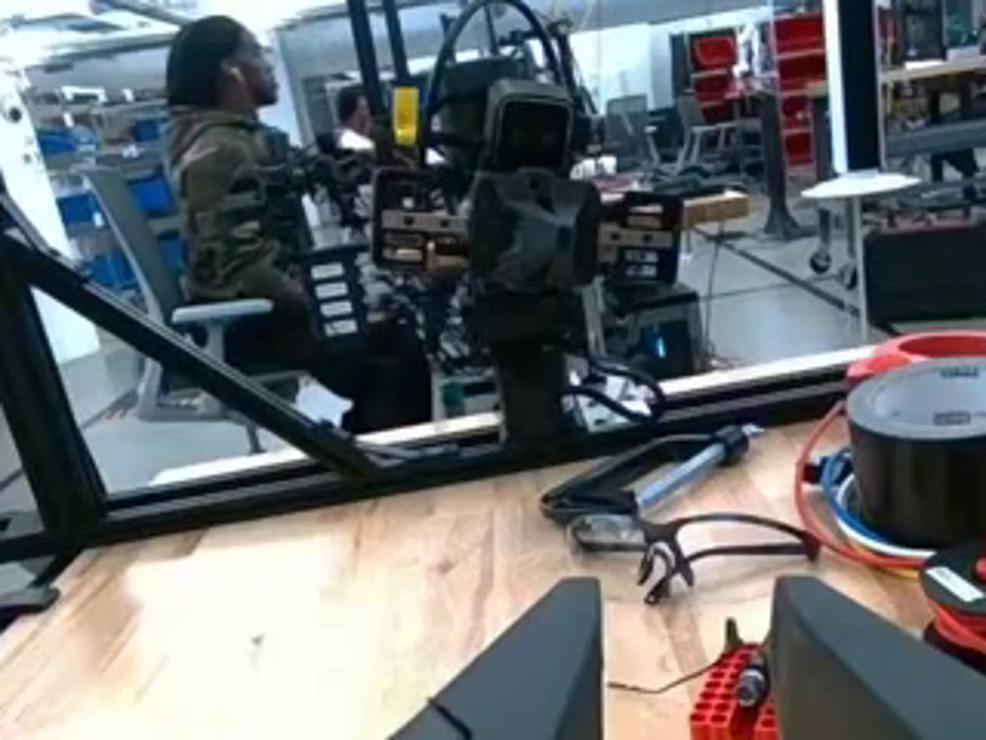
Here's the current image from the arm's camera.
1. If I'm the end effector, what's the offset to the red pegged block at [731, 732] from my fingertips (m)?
right: 0.046 metres, down: 0.182 metres and forward: 0.235 metres
